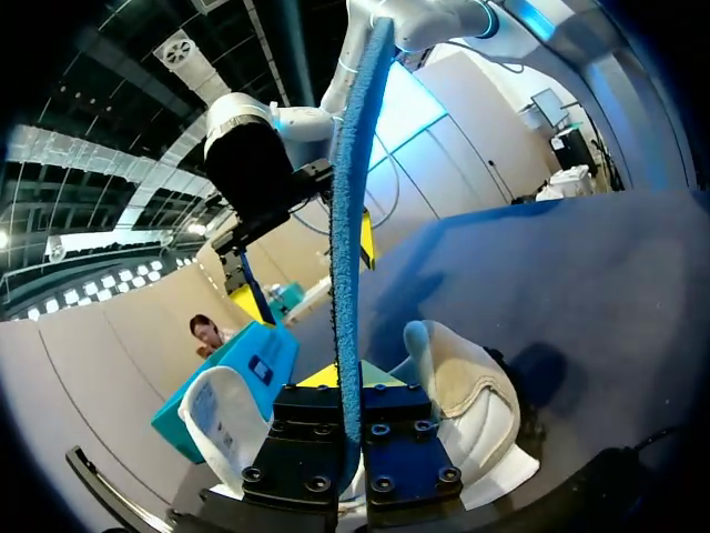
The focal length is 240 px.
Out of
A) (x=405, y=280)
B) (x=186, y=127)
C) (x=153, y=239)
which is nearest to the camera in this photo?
(x=405, y=280)

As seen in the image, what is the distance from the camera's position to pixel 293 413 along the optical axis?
0.07 metres

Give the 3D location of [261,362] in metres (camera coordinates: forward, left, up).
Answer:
(0.414, 0.181, -0.178)

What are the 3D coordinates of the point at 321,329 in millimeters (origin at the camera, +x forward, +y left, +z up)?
(649, 90, -162)

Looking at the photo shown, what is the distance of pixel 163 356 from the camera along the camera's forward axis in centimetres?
147.4

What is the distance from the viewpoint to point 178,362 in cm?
157.7

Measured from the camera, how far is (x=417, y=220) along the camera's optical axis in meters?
2.09

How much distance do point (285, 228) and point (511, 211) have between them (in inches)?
81.43

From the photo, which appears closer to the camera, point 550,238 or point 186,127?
point 550,238

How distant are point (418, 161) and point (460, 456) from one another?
2275 millimetres

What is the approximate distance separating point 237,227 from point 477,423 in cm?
22.5

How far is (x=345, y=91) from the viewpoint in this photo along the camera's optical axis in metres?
0.50

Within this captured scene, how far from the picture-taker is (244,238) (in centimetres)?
19.8

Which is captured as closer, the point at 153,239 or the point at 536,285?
the point at 536,285

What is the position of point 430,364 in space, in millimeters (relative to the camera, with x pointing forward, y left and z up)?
(88, -32, -38)

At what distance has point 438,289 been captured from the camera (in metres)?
0.38

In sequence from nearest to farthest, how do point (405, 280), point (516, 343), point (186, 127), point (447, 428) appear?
point (447, 428) → point (516, 343) → point (405, 280) → point (186, 127)

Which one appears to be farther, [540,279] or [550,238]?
[550,238]

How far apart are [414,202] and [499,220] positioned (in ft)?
5.67

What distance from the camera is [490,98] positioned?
1.70 metres

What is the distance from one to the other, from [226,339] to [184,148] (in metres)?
5.17

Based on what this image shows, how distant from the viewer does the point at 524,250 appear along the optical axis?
0.917 feet

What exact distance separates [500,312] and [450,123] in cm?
239.4
